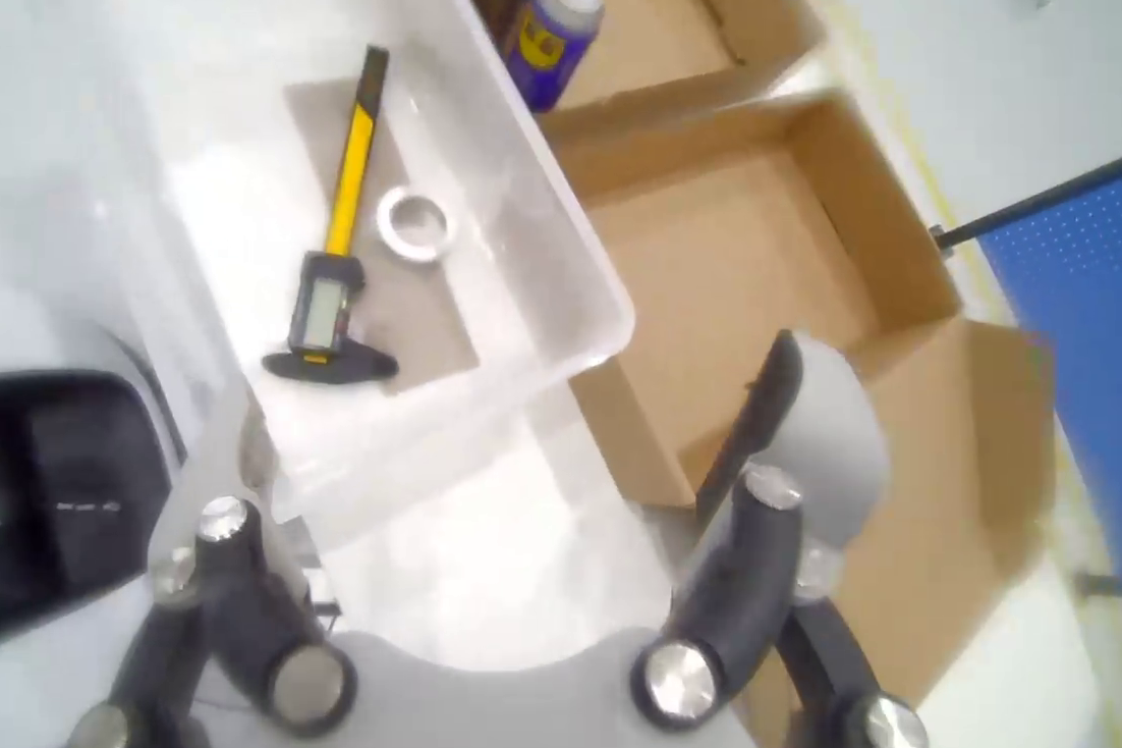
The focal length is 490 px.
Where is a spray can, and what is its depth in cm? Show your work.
Position in the image: (562, 22)
Edge pixels: (524, 11), (586, 47)
Span in the image = √((586 - 524)² + (47 - 11)²) = 72 px
Real span ≈ 4.2 cm
Distance from the camera = focal length · real span / span in the image = 490 · 4.2 / 72 = 28.6 cm
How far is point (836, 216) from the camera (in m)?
0.430
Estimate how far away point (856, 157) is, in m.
0.397
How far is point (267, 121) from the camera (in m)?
0.310
